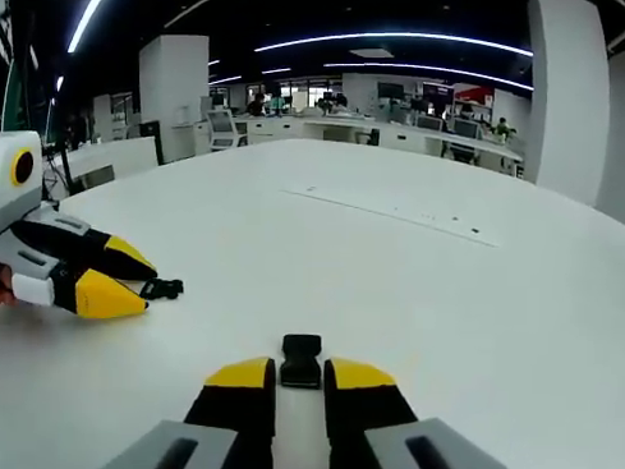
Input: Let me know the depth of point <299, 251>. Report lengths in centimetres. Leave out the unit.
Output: 23.0
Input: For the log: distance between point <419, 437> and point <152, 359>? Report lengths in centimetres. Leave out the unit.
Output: 13.7
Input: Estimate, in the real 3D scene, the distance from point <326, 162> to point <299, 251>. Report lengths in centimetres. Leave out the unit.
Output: 37.8
